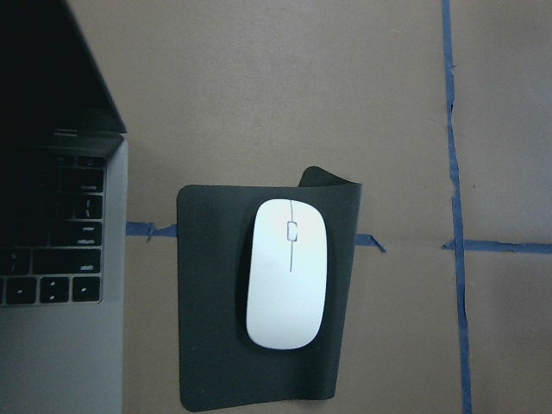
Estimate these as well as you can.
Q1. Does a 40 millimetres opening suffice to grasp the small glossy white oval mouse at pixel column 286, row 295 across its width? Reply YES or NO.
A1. NO.

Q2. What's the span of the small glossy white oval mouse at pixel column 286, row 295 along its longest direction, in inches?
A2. Approx. 4.3 inches.

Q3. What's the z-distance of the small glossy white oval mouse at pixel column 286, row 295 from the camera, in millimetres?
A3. Approx. 289 millimetres.

